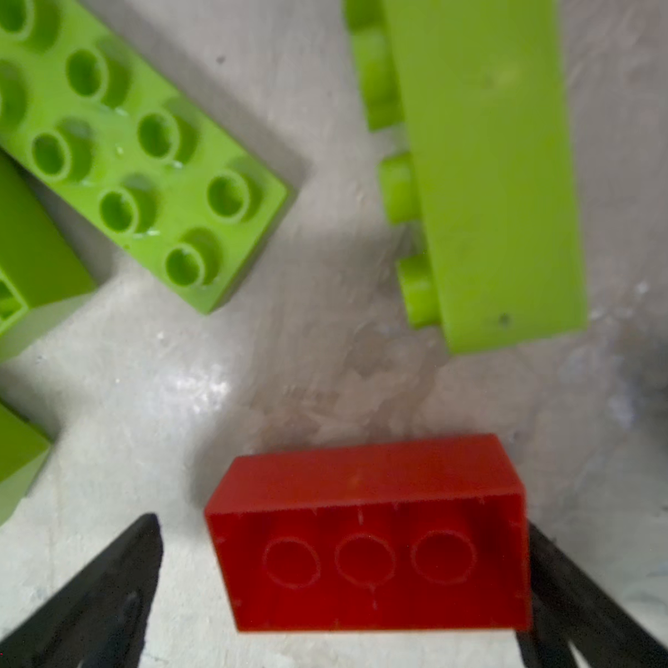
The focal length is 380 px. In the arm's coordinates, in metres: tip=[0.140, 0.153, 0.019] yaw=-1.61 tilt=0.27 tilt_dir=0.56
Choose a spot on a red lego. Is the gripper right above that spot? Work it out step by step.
Red lego: pixel (373, 536)
Where the gripper would land: (327, 544)
Offset right in the image ≈ 0.011 m
Offset up in the image ≈ 0.013 m
Image right, in the arm's axes = (cos(yaw), sin(yaw)) = (cos(-1.61), sin(-1.61)) = (-0.039, -0.999)
Image up, in the arm's axes = (-sin(yaw), cos(yaw)) = (0.999, -0.039)
Move = offset right × image right + offset up × image up = 0.011 × (-0.039, -0.999) + 0.013 × (0.999, -0.039) = (0.013, -0.011) m
New position = tip + move = (0.140, 0.153) + (0.013, -0.011) = (0.153, 0.142) m
Distance to move = √(0.013² + (-0.011)²) = 0.017 m
Lined up (within 0.02 m)? 0.017 < 0.02, so yes
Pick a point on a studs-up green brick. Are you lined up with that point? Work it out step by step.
Studs-up green brick: pixel (61, 93)
Where the gripper would land: (327, 544)
Offset right in the image ≈ -0.054 m
Offset up in the image ≈ 0.097 m
Image right, in the arm's axes = (cos(yaw), sin(yaw)) = (cos(-1.61), sin(-1.61)) = (-0.039, -0.999)
Image up, in the arm's axes = (-sin(yaw), cos(yaw)) = (0.999, -0.039)
Move = offset right × image right + offset up × image up = -0.054 × (-0.039, -0.999) + 0.097 × (0.999, -0.039) = (0.099, 0.050) m
New position = tip + move = (0.140, 0.153) + (0.099, 0.050) = (0.239, 0.203) m
Distance to move = √(0.099² + 0.050²) = 0.111 m
Lined up (within 0.02 m)? 0.111 ≥ 0.02, so no
